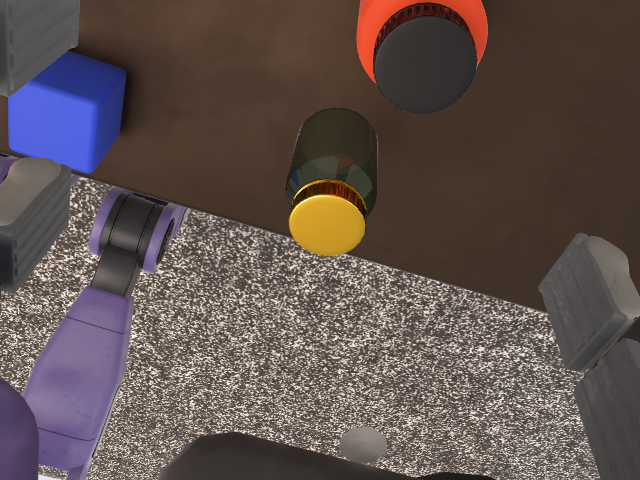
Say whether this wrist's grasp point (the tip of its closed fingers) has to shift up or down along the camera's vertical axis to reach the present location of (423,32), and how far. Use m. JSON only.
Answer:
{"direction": "up", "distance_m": 0.070}

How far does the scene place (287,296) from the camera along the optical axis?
150.1 cm

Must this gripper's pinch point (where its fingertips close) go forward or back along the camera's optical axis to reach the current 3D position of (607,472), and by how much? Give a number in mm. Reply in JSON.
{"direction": "back", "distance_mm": 35}

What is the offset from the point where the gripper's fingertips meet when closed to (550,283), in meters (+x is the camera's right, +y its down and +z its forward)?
(0.060, 0.025, 0.007)

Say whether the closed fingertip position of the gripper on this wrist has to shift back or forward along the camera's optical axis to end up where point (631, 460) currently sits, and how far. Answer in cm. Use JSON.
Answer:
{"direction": "back", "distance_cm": 3.9}

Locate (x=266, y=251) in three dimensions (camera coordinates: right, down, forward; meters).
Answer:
(-0.126, 0.027, 1.416)

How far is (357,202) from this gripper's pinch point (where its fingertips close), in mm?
156

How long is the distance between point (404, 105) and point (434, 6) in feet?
0.14

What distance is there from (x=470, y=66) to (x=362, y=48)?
2.13 inches

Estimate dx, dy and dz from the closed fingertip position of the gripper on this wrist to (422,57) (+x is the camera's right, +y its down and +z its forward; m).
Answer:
(0.041, -0.062, 0.096)

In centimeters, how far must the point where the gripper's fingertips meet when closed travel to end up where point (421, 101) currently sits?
12.5

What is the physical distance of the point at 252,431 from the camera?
1.87 meters

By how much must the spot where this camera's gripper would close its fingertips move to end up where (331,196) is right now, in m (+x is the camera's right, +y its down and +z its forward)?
(0.004, -0.008, 0.149)

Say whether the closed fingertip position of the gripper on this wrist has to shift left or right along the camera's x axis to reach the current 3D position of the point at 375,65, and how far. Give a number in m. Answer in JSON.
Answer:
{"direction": "right", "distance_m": 0.021}

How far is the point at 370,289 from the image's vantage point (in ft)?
4.80

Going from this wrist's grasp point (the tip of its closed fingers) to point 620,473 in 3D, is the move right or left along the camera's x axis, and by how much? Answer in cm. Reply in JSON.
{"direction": "right", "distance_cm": 5.6}

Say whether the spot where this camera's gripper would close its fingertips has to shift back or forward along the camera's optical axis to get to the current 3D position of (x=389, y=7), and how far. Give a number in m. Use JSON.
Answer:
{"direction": "forward", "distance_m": 0.109}

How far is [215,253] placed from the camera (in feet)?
4.70

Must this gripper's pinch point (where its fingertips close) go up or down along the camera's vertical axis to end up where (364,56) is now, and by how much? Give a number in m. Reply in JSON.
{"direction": "up", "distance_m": 0.072}

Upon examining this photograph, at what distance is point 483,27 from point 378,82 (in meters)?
0.06
